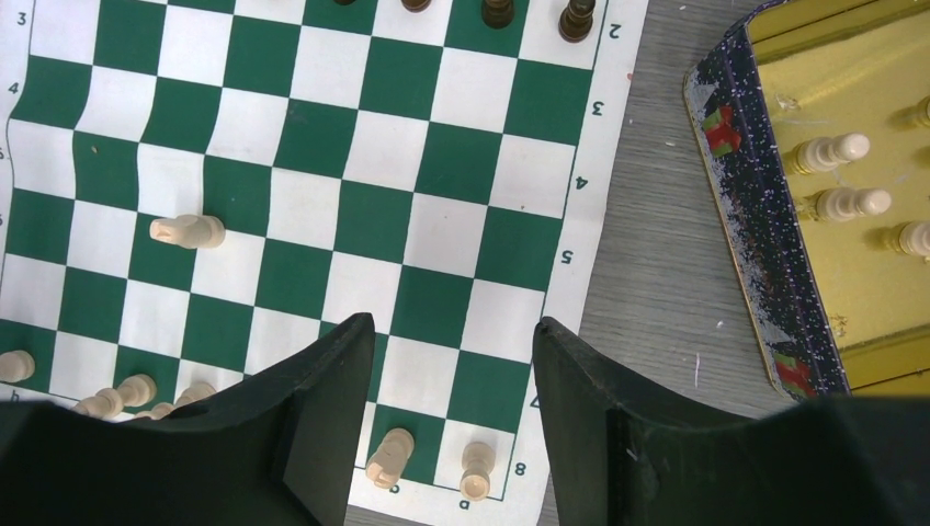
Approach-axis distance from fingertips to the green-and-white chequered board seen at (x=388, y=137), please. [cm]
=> I'd say 12.1 cm.
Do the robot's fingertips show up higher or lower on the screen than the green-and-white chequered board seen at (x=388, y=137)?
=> The robot's fingertips are lower in the picture.
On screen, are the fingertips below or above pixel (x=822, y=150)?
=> In the image, the fingertips are below pixel (x=822, y=150).
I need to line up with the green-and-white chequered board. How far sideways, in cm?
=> Probably 3.2 cm left.
